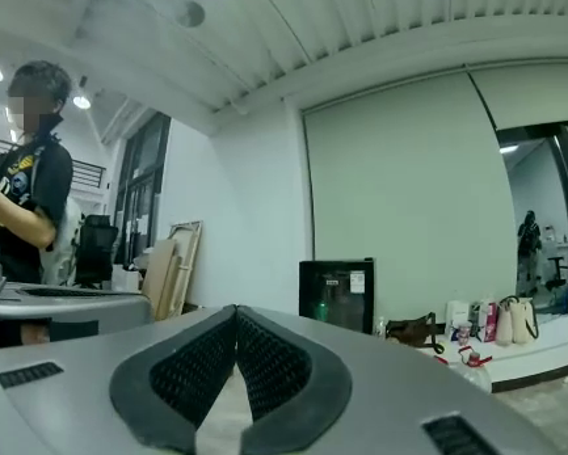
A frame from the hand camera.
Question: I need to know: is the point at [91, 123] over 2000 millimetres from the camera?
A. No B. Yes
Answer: B.

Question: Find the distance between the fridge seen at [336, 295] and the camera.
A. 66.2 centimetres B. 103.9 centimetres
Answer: B.

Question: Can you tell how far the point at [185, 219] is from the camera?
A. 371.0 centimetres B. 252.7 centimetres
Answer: B.

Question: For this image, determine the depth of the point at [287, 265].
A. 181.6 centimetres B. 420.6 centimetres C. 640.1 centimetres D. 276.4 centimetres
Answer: A.

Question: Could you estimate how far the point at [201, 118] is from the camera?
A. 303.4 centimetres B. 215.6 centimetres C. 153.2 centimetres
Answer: B.

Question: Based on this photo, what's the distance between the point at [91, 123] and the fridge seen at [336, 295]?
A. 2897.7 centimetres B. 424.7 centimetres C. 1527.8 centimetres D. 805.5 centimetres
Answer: D.

